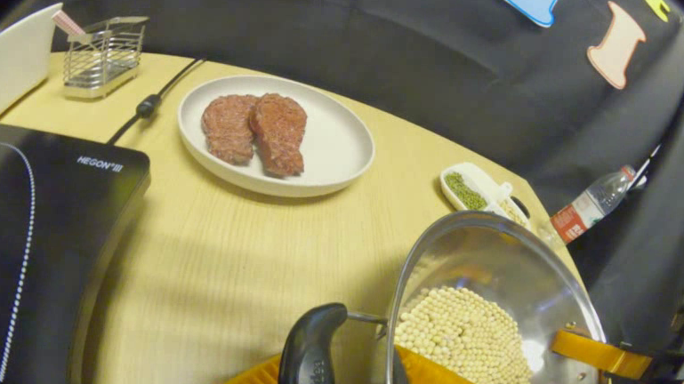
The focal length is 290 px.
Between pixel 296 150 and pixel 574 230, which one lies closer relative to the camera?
pixel 296 150

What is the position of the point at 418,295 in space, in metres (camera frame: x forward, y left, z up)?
(0.201, -0.059, -0.090)

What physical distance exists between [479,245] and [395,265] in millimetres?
80

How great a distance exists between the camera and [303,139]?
32.5 cm

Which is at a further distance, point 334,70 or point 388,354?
point 334,70

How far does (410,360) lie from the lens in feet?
0.348

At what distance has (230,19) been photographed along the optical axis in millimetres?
380

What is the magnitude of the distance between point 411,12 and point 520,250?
464mm

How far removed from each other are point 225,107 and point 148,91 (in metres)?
0.133

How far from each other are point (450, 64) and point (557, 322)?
518 mm

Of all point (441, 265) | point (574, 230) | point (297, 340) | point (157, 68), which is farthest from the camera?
point (574, 230)

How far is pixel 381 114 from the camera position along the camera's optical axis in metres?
0.498

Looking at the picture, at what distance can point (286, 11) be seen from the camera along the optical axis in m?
0.387

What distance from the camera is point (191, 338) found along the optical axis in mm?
135

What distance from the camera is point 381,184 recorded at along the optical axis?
333 millimetres

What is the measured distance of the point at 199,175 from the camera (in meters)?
0.232

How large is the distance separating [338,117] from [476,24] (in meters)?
0.366

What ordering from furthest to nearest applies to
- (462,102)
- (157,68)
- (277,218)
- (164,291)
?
(462,102) > (157,68) > (277,218) > (164,291)

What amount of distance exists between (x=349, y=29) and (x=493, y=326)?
52.9 centimetres

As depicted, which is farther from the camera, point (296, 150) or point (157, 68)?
point (157, 68)

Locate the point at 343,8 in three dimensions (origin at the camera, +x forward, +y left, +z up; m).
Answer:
(0.392, 0.000, 0.361)

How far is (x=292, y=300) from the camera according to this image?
0.186 meters

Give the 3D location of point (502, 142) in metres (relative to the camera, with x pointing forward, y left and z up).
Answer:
(0.614, -0.394, 0.148)
